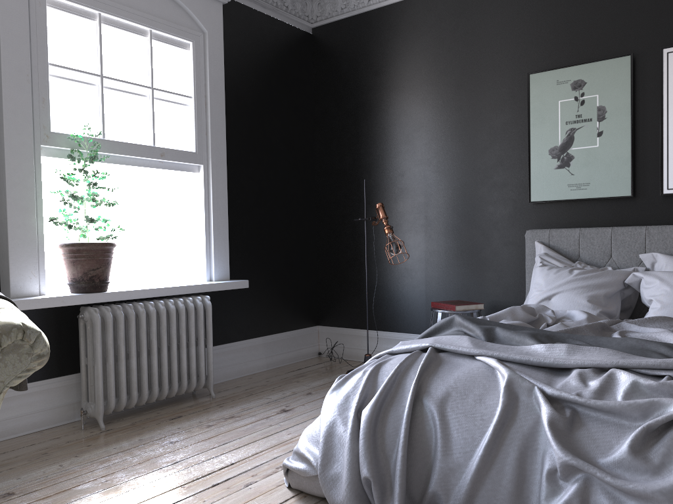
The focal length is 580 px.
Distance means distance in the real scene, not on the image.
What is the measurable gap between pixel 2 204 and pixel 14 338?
1837 millimetres

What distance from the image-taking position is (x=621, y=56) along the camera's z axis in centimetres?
439

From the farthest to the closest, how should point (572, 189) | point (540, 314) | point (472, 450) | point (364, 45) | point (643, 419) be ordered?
point (364, 45) > point (572, 189) > point (540, 314) > point (472, 450) > point (643, 419)

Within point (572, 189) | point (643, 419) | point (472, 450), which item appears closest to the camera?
point (643, 419)

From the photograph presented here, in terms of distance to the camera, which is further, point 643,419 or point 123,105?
point 123,105

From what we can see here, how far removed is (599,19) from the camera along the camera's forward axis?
4.52m

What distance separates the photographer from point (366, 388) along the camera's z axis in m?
2.66

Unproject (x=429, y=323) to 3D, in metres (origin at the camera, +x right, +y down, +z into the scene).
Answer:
(0.88, 0.56, 5.52)

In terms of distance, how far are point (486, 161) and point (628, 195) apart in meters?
1.21

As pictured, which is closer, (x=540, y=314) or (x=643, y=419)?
(x=643, y=419)

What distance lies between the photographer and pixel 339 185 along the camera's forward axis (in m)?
6.09

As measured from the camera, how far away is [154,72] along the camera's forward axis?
4555 mm

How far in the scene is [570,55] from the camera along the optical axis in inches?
184

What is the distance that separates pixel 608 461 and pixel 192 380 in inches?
128

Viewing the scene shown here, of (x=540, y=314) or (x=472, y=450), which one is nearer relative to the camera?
(x=472, y=450)

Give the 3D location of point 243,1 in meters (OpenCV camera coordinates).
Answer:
(-0.87, -2.44, 5.43)

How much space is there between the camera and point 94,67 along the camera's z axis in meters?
4.16

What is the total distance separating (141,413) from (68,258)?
4.07ft

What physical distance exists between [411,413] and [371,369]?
1.15ft

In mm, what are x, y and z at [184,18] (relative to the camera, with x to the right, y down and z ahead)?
(-1246, -2014, 4773)

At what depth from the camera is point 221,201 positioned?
5043 millimetres

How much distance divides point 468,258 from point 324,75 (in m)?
2.52

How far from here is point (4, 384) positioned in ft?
7.10
